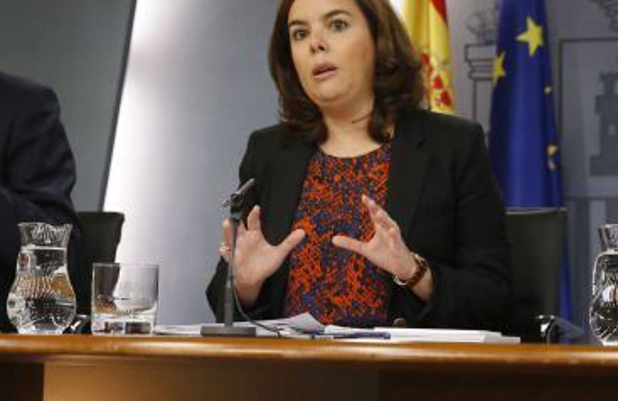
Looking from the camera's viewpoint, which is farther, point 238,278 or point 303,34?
point 303,34

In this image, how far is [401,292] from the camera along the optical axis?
2.49 m

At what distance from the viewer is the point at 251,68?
4.08 meters

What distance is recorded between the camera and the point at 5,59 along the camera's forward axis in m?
3.97

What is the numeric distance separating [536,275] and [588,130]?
165 cm

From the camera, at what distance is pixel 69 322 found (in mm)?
1816

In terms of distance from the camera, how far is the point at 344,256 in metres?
2.52

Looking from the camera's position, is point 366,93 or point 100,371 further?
point 366,93

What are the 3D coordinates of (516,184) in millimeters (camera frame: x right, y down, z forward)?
(614, -47, 3939)

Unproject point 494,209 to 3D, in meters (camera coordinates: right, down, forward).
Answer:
(0.36, 0.02, 2.57)

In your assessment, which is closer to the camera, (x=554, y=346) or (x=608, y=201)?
(x=554, y=346)

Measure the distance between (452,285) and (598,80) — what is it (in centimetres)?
194

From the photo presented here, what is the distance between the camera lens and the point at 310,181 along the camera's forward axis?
8.65 ft

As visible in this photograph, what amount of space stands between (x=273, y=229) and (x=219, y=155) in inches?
59.2

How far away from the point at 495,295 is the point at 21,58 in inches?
81.7

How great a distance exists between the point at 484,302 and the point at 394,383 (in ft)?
2.82

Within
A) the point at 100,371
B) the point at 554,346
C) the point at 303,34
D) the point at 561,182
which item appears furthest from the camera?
the point at 561,182

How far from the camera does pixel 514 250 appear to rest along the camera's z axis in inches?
101

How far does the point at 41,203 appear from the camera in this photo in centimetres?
256

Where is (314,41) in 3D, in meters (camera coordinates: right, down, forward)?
(0.01, -0.32, 2.64)

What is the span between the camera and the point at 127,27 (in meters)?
3.99

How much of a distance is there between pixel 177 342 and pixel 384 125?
135 cm

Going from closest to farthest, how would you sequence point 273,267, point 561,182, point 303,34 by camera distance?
point 273,267
point 303,34
point 561,182
